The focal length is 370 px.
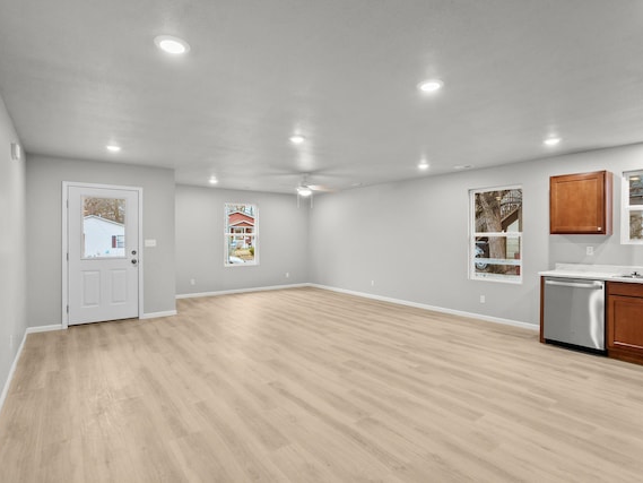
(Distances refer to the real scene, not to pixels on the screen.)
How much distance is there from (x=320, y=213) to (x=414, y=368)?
6239 mm

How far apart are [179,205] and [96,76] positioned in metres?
5.54

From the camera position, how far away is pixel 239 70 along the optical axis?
8.59 ft

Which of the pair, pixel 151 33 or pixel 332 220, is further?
pixel 332 220

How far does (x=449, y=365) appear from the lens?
3.79m

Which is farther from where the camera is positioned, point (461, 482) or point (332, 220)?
point (332, 220)

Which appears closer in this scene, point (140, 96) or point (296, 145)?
point (140, 96)

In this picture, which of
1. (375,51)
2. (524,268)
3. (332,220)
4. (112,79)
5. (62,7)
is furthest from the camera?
(332,220)

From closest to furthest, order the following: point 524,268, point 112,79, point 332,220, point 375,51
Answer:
point 375,51 → point 112,79 → point 524,268 → point 332,220

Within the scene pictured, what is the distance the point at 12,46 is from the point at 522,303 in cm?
619

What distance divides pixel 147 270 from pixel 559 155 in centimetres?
648

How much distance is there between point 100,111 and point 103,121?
32 centimetres

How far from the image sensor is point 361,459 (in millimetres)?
2206

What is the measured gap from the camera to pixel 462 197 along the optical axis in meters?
6.27

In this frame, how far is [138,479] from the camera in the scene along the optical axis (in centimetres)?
207

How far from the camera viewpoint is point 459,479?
2015 millimetres

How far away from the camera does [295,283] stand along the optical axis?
983cm

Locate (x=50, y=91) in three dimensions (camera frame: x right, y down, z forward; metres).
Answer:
(-2.18, -1.21, 3.05)

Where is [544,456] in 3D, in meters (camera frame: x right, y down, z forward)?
(1.36, 1.31, 2.21)

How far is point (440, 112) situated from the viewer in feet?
11.2

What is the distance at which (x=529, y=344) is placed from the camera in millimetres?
4556

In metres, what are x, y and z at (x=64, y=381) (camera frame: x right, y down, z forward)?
(-2.37, 1.30, 3.50)

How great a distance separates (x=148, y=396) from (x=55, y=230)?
3623 mm
